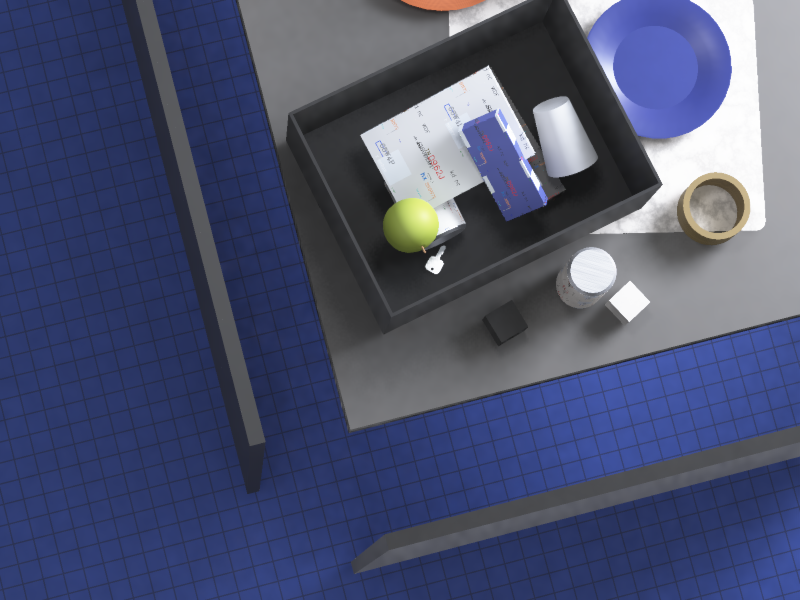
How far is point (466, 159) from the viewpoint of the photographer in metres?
3.183

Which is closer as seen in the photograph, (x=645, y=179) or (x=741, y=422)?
(x=645, y=179)

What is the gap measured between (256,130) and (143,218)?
234 millimetres

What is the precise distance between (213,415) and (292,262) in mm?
279

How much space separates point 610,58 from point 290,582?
1029 mm

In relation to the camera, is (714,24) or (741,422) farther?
(741,422)

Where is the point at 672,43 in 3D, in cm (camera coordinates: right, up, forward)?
(38.1, 35.8, 334.5)

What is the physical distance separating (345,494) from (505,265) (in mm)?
793

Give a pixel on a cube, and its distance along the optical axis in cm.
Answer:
(627, 303), 325.2 cm

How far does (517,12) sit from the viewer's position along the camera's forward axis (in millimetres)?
3195

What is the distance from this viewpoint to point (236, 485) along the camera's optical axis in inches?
150.57

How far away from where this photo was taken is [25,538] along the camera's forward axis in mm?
3790

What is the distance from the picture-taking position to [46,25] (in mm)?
3913

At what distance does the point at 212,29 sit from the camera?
393.0 cm

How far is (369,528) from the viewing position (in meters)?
3.829

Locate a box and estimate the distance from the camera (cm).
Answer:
(502, 165), 316.6 cm

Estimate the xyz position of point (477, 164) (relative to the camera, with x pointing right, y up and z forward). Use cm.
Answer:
(10.3, 17.9, 317.0)

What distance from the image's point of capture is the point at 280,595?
12.480 feet
